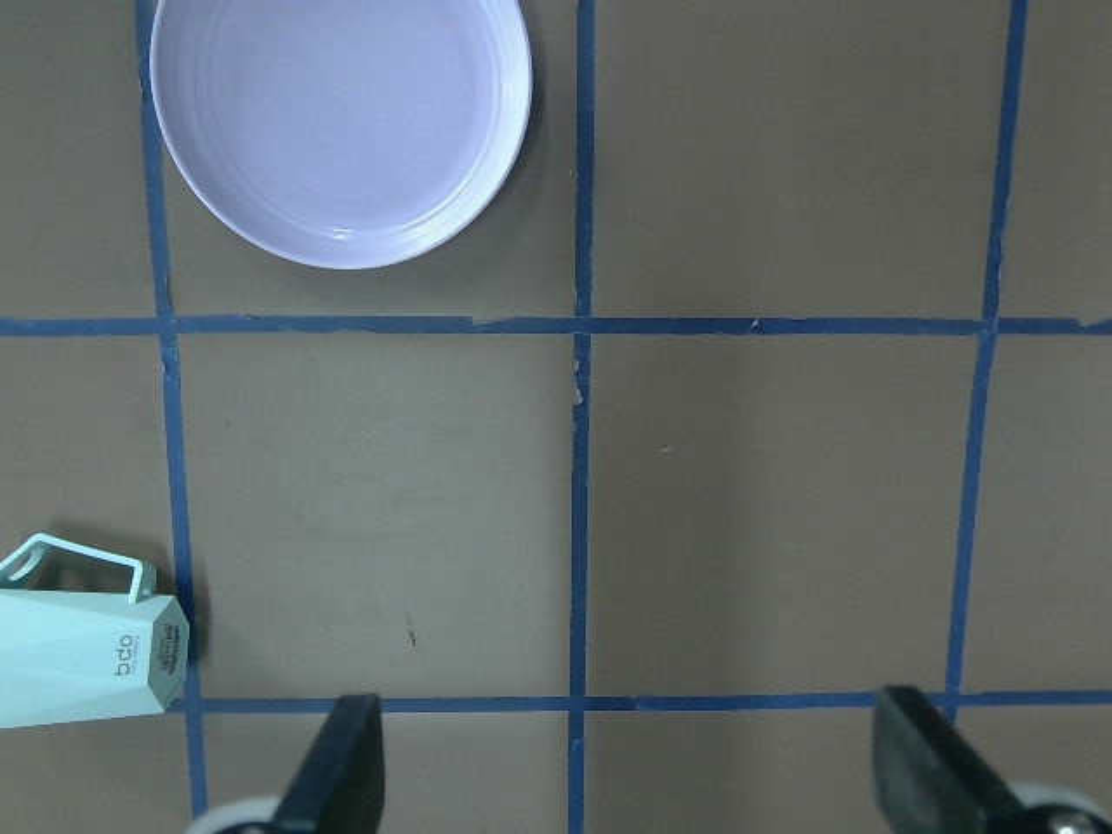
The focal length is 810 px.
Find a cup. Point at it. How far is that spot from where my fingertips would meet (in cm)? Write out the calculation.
Where the fingertips would meet: pixel (623, 709), depth ≈ 16.0 cm
Cup: pixel (87, 657), depth ≈ 43.4 cm
Forward = object depth − fingertip depth = 43.4 − 16.0 = 27.4 cm
Right of the fingertips ≈ -26.8 cm
Down from the fingertips ≈ 7.1 cm
Distance = √(forward² + right² + down²) = √(27.4² + (-26.8)² + 7.1²) = 39.0 cm
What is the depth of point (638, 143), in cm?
45.9
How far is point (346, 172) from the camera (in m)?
0.455
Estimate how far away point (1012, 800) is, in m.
0.112
